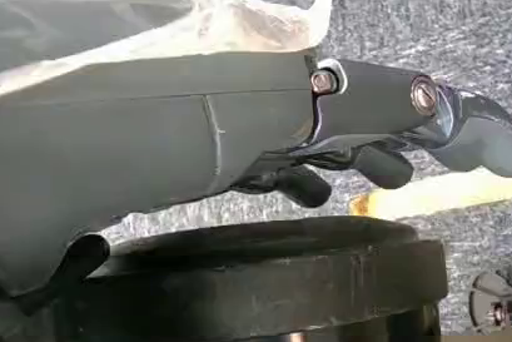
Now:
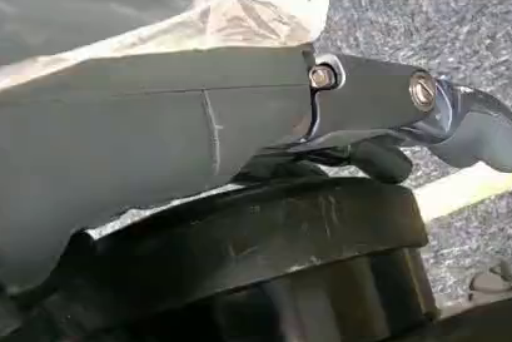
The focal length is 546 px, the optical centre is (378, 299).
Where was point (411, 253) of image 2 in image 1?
[428, 306]
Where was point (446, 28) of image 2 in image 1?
[501, 17]
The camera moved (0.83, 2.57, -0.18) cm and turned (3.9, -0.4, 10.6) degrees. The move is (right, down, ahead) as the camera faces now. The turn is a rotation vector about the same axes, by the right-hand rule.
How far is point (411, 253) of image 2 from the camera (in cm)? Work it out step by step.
Match in image 1: (428, 306)
Lens distortion: small
With the camera's turn undone = (428, 306) rotated by (-3.9, 0.4, -10.6) degrees = (436, 333)
Shift in y = 333 - 253 = 80 px
Pixels from centre = 333 - 299 = 34 px
Depth = (focal length * move down - pixels from centre * move ahead) / shift = (546 * 2.57 - 34 * (-0.18)) / 80 = (1403.22 - (-6.12)) / 80 = 1409.34 / 80 = 17.6 cm
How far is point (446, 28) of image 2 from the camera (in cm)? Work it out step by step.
Match in image 1: (501, 17)
Lens distortion: small
With the camera's turn undone = (501, 17) rotated by (-3.9, 0.4, -10.6) degrees = (452, 45)
Shift in y = 45 - 28 = 17 px
Pixels from centre = 45 - 299 = -254 px
Depth = (focal length * move down - pixels from centre * move ahead) / shift = (546 * 2.57 - (-254) * (-0.18)) / 17 = (1403.22 - 45.72) / 17 = 1357.5 / 17 = 79.9 cm
